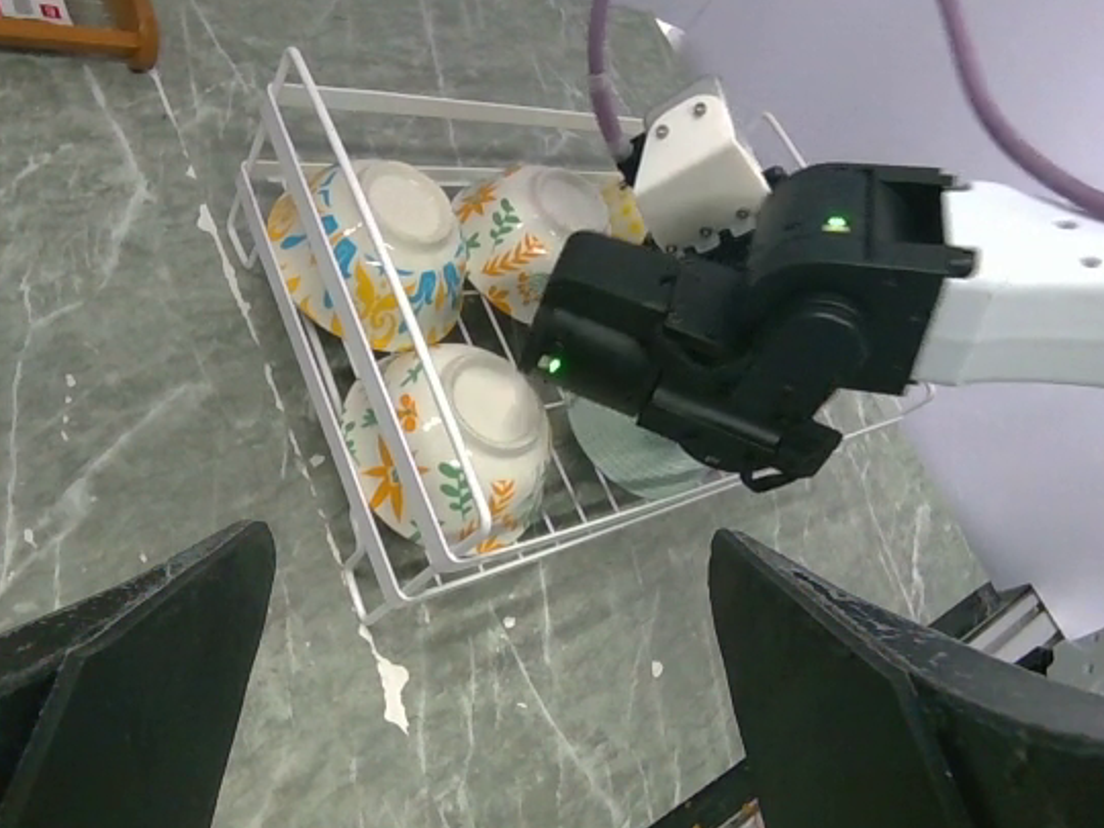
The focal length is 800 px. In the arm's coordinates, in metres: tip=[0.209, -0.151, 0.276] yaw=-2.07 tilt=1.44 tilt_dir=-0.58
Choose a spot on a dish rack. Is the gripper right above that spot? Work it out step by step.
Dish rack: pixel (377, 565)
Where the gripper would land: (199, 756)
Offset right in the image: about 0.058 m
Offset up in the image: about 0.086 m
Image right, in the arm's axes = (cos(yaw), sin(yaw)) = (cos(-2.07), sin(-2.07)) = (-0.479, -0.878)
Image up, in the arm's axes = (-sin(yaw), cos(yaw)) = (0.878, -0.479)
Move = offset right * image right + offset up * image up = 0.058 * (-0.479, -0.878) + 0.086 * (0.878, -0.479) = (0.048, -0.092) m
New position = tip + move = (0.209, -0.151) + (0.048, -0.092) = (0.257, -0.243) m
Length of the move = sqrt(0.048^2 + (-0.092)^2) = 0.104 m
Lined up (within 0.02 m)? 0.104 >= 0.02, so no
